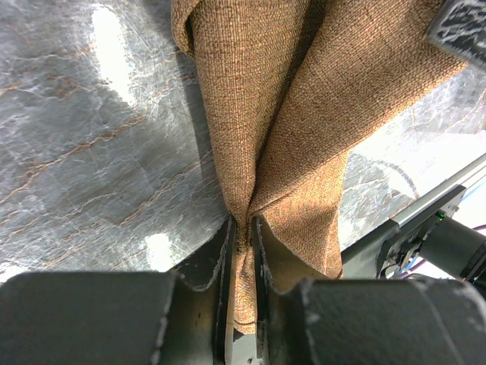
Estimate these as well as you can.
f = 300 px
What side-to-side motion aligns the claw with the cloth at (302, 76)? Answer in a sentence.

The lateral offset of the cloth from the gripper fingertips is 2 centimetres right.

